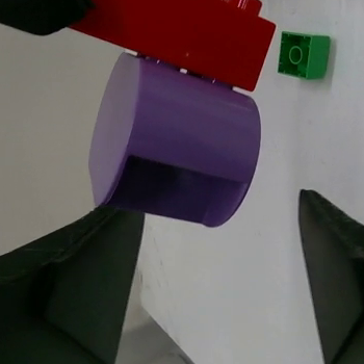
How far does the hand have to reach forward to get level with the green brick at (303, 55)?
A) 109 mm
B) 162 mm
B

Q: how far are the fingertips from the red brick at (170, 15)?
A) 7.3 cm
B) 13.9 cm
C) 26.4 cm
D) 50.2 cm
A

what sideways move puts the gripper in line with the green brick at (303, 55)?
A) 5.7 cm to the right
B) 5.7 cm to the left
A

